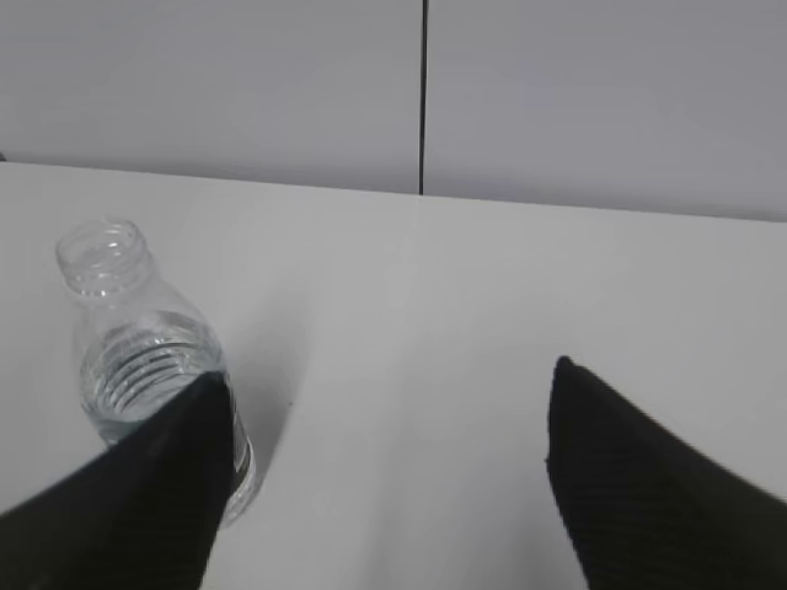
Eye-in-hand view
[INFO] the bottle sideways distance from gripper: left: 3.8 inches
[INFO] camera-to-bottle distance: 9.5 inches
